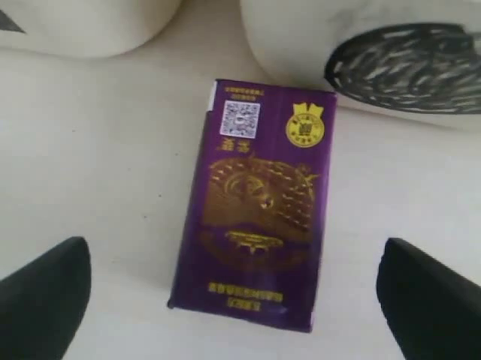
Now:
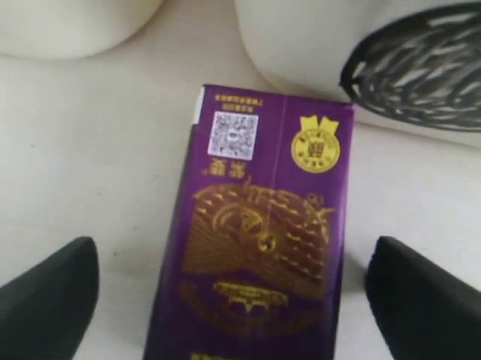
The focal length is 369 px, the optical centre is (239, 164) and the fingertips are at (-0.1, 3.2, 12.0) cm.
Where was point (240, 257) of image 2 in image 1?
[246, 213]
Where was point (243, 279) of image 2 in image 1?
[249, 229]
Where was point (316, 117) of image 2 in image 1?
[305, 104]
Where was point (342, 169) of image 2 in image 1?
[326, 144]
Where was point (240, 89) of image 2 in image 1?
[246, 82]
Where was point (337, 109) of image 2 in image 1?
[322, 97]
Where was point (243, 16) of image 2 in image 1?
[248, 25]
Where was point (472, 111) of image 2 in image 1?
[428, 97]
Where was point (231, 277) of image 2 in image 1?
[239, 227]
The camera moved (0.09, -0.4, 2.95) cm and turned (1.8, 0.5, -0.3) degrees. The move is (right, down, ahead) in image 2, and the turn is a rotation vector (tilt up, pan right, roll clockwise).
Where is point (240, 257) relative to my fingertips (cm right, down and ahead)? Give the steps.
In image 1: (246, 213)
Lens distortion: small
Without the rotation = (246, 213) rotated by (-1.8, -0.5, 0.3) degrees = (243, 225)
Disparity in y = 225 - 257 = -32 px
Pixels from centre = 225 - 164 = 61 px
Depth = (focal length * move down - pixels from centre * move ahead) / disparity = (369 * (-0.4) - 61 * 2.95) / (-32) = (-147.6 - 179.95) / (-32) = -327.55 / (-32) = 10.2 cm
Right of the camera = (x - centre x) * depth / focal length = (240 - 239) * 10.2 / 369 = 0.0 cm
Down from the camera = (y - centre y) * depth / focal length = (257 - 164) * 10.2 / 369 = 2.6 cm
Offset = (right, down, depth) - fingertips = (0.0, 2.6, 10.2) - (-0.1, 3.2, 12.0) = (0.1, -0.6, -1.8) cm
Would the fingertips close on that exact spot? maybe
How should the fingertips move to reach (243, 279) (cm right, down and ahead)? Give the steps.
In image 1: (249, 229)
Lens distortion: small
Without the rotation = (249, 229) rotated by (-1.8, -0.5, 0.3) degrees = (245, 241)
Disparity in y = 241 - 279 = -38 px
Pixels from centre = 241 - 164 = 77 px
Depth = (focal length * move down - pixels from centre * move ahead) / disparity = (369 * (-0.4) - 77 * 2.95) / (-38) = (-147.6 - 227.15) / (-38) = -374.75 / (-38) = 9.9 cm
Right of the camera = (x - centre x) * depth / focal length = (243 - 239) * 9.9 / 369 = 0.1 cm
Down from the camera = (y - centre y) * depth / focal length = (279 - 164) * 9.9 / 369 = 3.1 cm
Offset = (right, down, depth) - fingertips = (0.1, 3.1, 9.9) - (-0.1, 3.2, 12.0) = (0.2, -0.1, -2.1) cm
Would the fingertips close on that exact spot? yes
